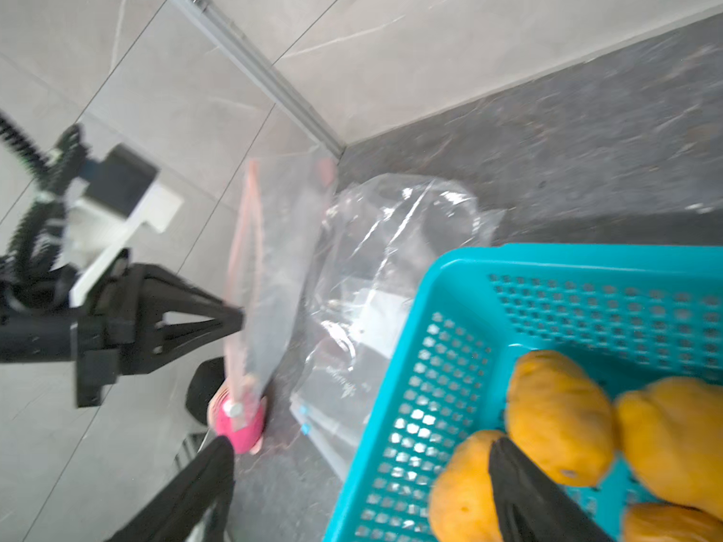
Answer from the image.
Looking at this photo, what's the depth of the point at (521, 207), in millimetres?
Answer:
359 mm
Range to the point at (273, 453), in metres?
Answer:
0.474 m
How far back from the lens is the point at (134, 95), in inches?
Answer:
23.4 in
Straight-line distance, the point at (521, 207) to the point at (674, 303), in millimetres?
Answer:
209 mm
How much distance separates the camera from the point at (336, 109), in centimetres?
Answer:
73.3 cm
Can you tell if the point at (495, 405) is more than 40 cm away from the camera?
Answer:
nope
